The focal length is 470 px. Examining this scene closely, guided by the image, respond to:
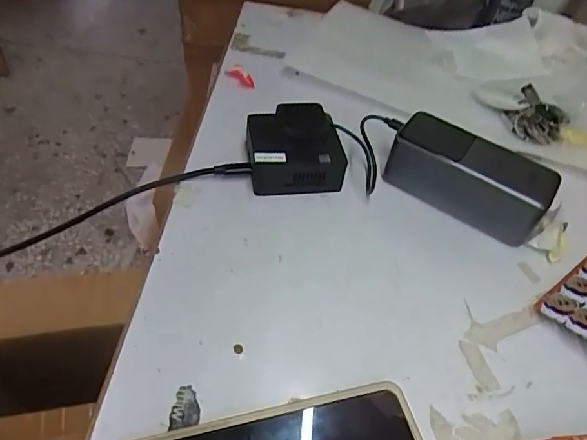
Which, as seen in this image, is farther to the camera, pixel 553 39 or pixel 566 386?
pixel 553 39

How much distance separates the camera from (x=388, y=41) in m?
0.643

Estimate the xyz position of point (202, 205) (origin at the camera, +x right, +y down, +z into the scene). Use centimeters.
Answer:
(-7.5, -1.2, 38.9)

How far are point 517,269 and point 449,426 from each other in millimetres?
152

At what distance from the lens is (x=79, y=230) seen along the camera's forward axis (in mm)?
1420

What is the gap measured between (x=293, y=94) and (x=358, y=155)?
0.122 m

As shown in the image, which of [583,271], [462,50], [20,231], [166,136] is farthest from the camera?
[166,136]

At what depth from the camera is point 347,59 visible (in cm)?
61.9

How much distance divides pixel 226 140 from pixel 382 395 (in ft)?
1.263

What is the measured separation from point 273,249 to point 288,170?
0.224 ft

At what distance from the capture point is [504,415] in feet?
0.976

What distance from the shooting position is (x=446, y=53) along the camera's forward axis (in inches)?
22.26

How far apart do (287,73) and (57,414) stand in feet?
1.689

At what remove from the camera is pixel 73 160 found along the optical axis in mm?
1516

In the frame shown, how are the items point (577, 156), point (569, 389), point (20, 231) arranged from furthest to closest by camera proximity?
point (20, 231) → point (577, 156) → point (569, 389)

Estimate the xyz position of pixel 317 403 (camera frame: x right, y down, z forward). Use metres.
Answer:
(0.014, 0.107, 0.276)

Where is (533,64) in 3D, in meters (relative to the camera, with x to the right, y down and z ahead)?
(0.303, -0.197, 0.599)

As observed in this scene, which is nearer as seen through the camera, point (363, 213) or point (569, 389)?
point (569, 389)

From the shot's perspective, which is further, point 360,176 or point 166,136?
point 166,136

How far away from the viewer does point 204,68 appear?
72.1 centimetres

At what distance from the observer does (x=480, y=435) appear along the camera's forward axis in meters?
0.287

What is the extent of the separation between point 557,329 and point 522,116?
24.0 centimetres

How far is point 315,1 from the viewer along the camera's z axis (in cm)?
73.4
